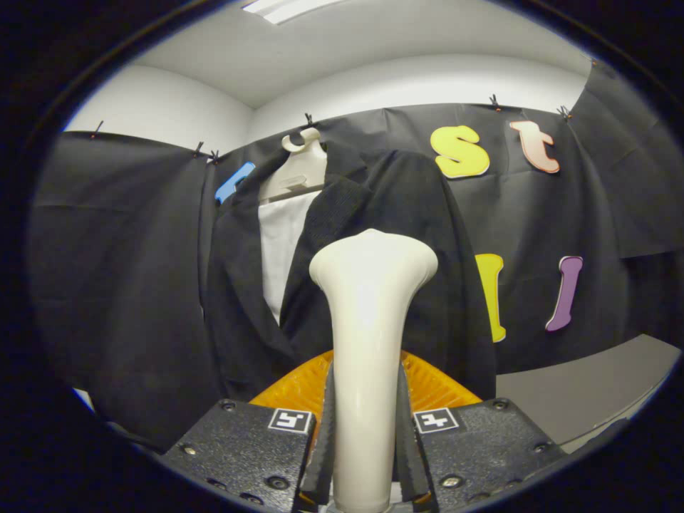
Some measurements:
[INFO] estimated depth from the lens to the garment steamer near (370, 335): 114 mm
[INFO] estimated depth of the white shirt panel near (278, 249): 314 mm
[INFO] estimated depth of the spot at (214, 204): 981 mm
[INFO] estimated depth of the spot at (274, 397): 82 mm
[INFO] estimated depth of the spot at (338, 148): 316 mm
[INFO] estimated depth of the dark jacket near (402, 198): 266 mm
